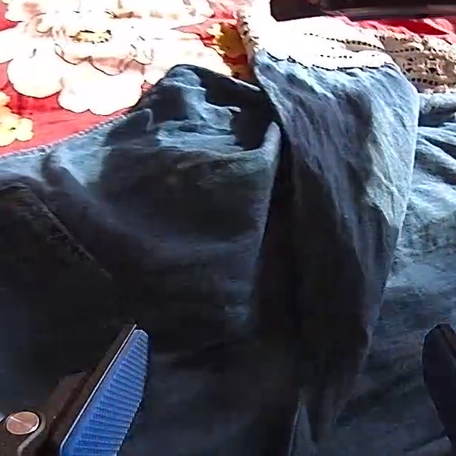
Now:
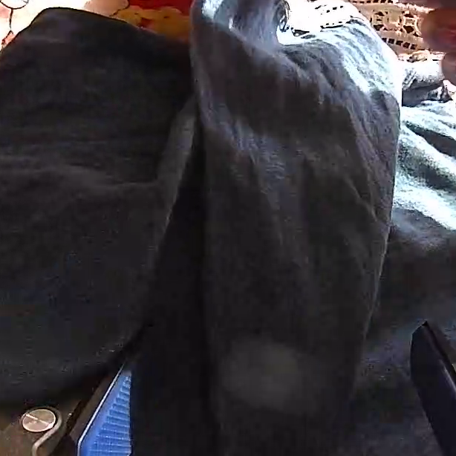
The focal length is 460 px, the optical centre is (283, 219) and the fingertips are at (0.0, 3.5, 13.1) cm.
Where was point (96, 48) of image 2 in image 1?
[210, 92]
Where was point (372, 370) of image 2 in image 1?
[396, 290]
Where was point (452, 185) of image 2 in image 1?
out of view
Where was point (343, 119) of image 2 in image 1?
[373, 133]
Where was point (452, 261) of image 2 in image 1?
out of view
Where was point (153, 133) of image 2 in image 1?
[253, 144]
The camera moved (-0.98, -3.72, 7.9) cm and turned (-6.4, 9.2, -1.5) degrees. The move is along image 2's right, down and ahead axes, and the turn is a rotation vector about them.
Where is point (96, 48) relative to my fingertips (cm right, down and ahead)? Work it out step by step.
Match in image 1: (210, 92)
Lens distortion: too large to triangulate
Estimated depth ≈ 14.1 cm
Right of the camera ≈ -6.4 cm
Down from the camera ≈ -5.9 cm
From the fingertips = (right, down, depth) - fingertips = (-6.4, -5.9, 14.1) - (0.0, 3.5, 13.1) = (-6.4, -9.4, 1.0) cm
Between the fingers? no
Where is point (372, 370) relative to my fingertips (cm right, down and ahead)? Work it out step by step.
Match in image 1: (396, 290)
Lens distortion: small
With the camera's turn undone = (396, 290) rotated by (6.4, -9.2, 1.5) degrees = (318, 239)
Parallax in y = 239 - 370 = -131 px
Pixels from centre = 239 - 219 = 20 px
Depth = (focal length × move down - pixels from centre × move ahead) / parallax = (460 × (-3.72) - 20 × 7.9) / (-131) = (-1711.2 - 158) / (-131) = -1869.2 / (-131) = 14.3 cm
Right of the camera ≈ 2.9 cm
Down from the camera ≈ 4.9 cm
From the fingertips = (right, down, depth) - fingertips = (2.9, 4.9, 14.3) - (0.0, 3.5, 13.1) = (2.9, 1.4, 1.2) cm
Between the fingers? maybe
